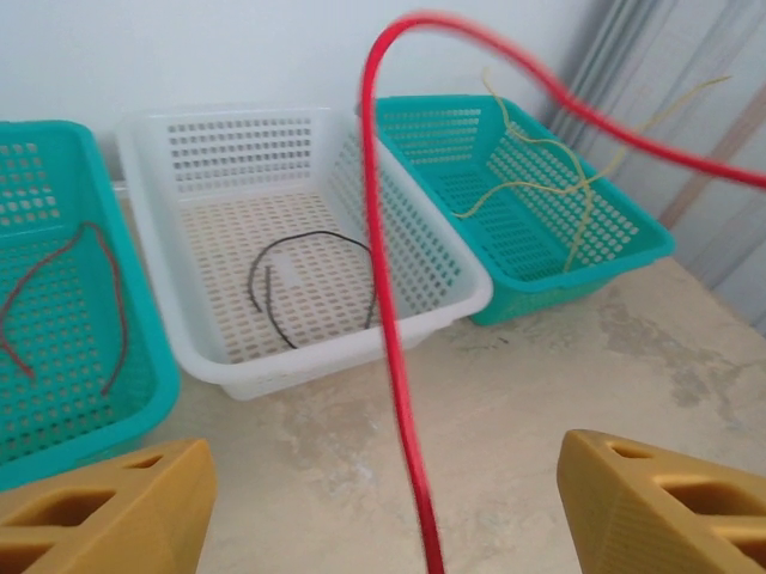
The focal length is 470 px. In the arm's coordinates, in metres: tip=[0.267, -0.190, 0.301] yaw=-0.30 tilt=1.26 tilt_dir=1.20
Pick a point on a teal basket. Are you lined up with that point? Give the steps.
Teal basket: at (60, 425)
Spot straight below the gripper: below the picture
Offset right in the picture ~ -0.189 m
Offset up in the picture ~ 0.132 m
Picture right, in the arm's axes = (cos(yaw), sin(yaw)) = (cos(-0.30), sin(-0.30)) = (0.955, -0.296)
Picture up, in the arm's axes = (-sin(yaw), cos(yaw)) = (0.296, 0.955)
Move = offset right * picture right + offset up * picture up = -0.189 * (0.955, -0.296) + 0.132 * (0.296, 0.955) = (-0.141, 0.182) m
New position = tip + move = (0.267, -0.190) + (-0.141, 0.182) = (0.126, -0.008) m
Distance to move = sqrt((-0.141)**2 + 0.182**2) = 0.230 m
Lined up (within 0.02 m)? 0.230 >= 0.02, so no
